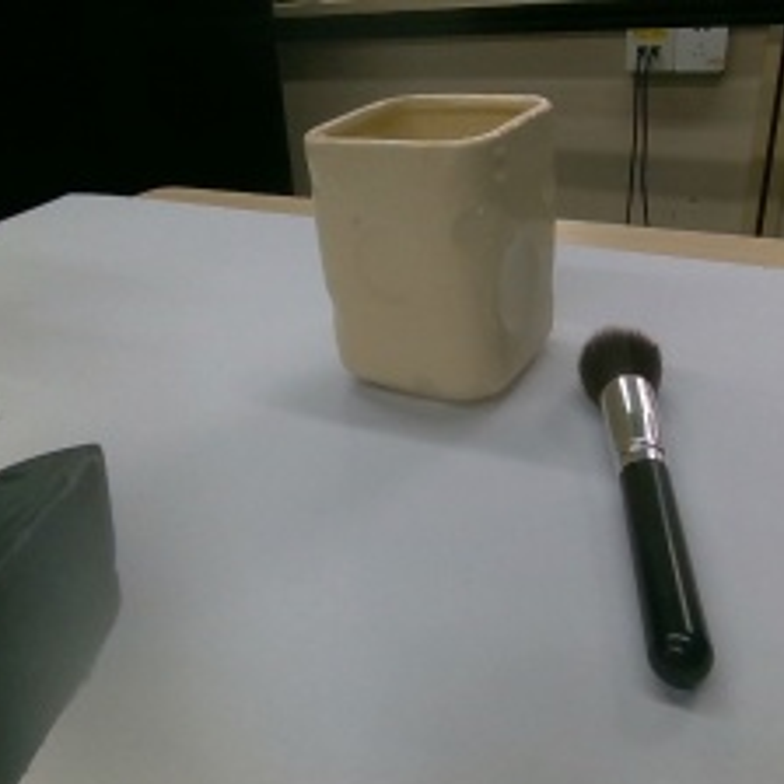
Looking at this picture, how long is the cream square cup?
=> 5.2 inches
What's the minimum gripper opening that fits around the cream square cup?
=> 3.7 inches
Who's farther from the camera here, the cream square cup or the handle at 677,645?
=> the cream square cup
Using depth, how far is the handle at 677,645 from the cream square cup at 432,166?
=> 6.8 inches
